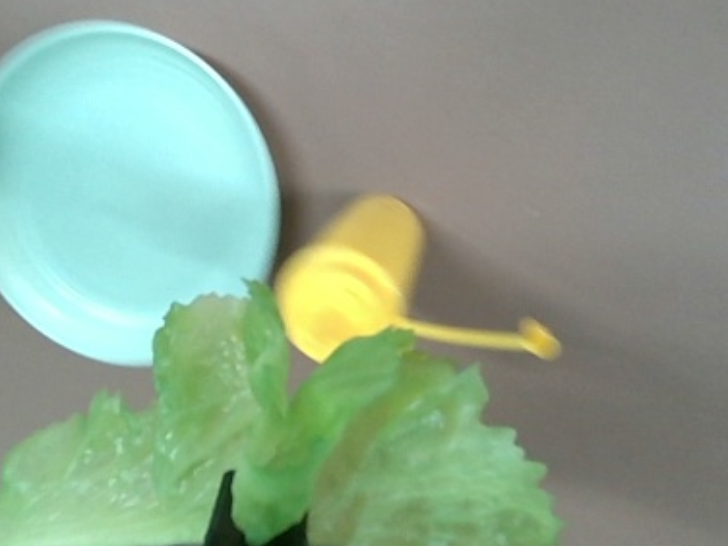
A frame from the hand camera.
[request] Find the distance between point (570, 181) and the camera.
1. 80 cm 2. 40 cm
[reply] 2
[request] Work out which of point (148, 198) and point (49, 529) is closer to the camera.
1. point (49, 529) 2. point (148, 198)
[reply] 1
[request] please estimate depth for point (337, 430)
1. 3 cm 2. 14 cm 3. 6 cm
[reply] 2
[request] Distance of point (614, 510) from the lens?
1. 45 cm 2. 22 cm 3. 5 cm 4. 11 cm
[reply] 1
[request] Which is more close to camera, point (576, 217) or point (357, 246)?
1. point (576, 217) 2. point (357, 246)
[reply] 2
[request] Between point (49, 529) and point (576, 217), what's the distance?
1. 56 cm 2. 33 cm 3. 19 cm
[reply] 2
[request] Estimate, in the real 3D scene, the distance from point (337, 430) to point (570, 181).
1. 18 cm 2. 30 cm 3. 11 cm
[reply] 2
